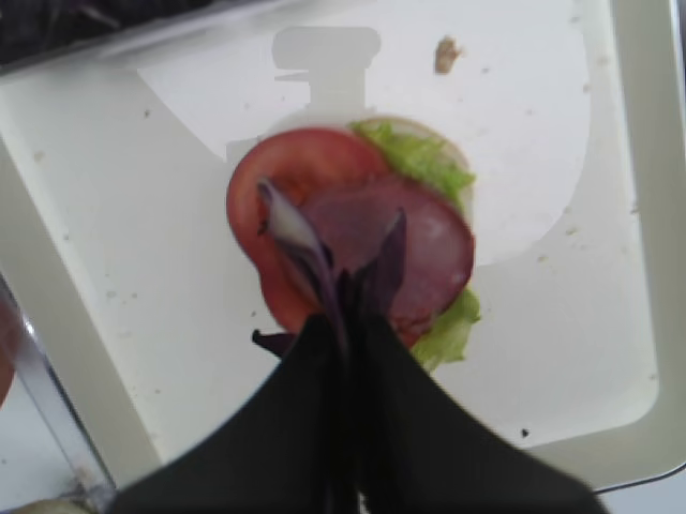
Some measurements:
What distance separates the point at (87, 108) from the point at (144, 157)? [millimetres]
Answer: 27 millimetres
Report the point-to-point distance between the point at (207, 90) and the point at (242, 313). [millimetres]
Answer: 93 millimetres
Depth reading at the point at (520, 34)? [millimetres]
Answer: 194 millimetres
The point at (418, 287) and the point at (88, 303): which of them is farther from the lens?
Answer: The point at (88, 303)
